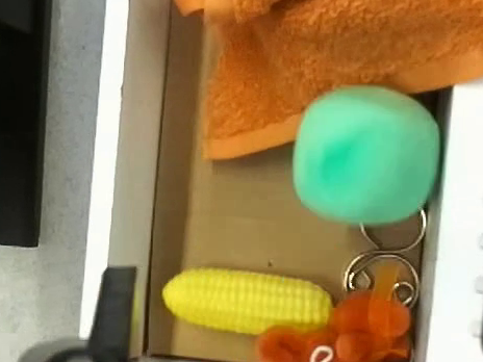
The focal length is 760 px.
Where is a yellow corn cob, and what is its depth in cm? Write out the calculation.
Position in the image: (222, 299)
Edges: (162, 290), (329, 314)
Span in pixels = sqrt((329 - 162)^2 + (314 - 290)^2) = 169 px
Physical span ≈ 8.6 cm
Distance = focal length * physical span / span in pixels = 760 * 8.6 / 169 = 38.7 cm
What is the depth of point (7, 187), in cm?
96.8
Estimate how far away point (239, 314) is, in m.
0.380
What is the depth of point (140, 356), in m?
0.416
